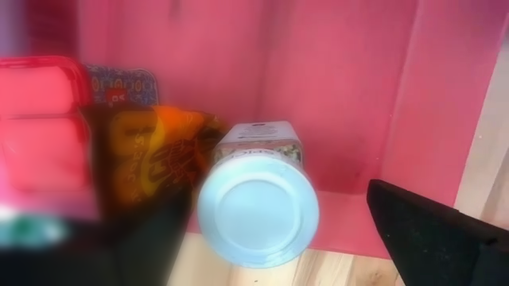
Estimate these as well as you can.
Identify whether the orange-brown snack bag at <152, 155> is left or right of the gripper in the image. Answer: left
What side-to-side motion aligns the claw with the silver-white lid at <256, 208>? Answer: 10mm to the left
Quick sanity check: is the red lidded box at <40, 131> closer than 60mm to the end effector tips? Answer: nope
